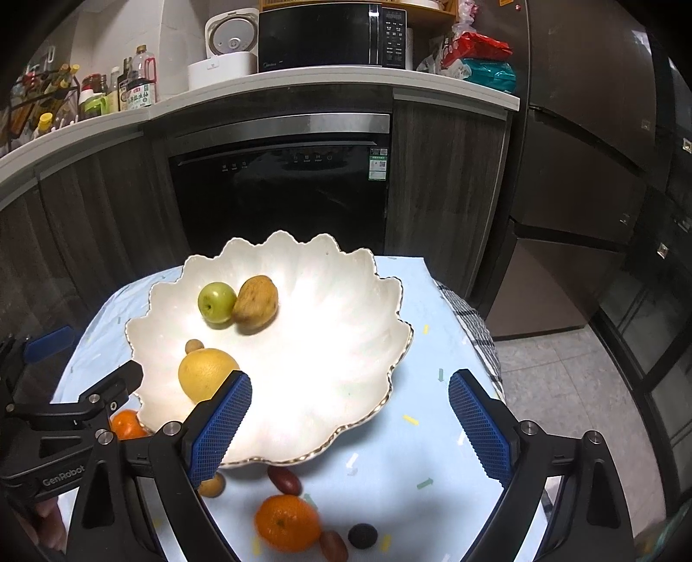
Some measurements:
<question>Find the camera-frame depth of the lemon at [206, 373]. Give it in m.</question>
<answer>The depth is 0.188 meters.</answer>
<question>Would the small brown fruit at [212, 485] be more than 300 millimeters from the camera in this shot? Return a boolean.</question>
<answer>False</answer>
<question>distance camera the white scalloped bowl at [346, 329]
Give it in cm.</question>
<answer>29.0 centimeters from the camera.</answer>
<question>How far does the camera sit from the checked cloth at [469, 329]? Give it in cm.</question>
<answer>It's roughly 30.1 centimeters from the lens.</answer>
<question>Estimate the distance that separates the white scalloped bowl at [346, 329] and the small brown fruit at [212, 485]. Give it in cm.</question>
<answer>I get 20.9 centimeters.</answer>
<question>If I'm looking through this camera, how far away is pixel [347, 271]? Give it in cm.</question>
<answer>Approximately 31.0 centimeters.</answer>
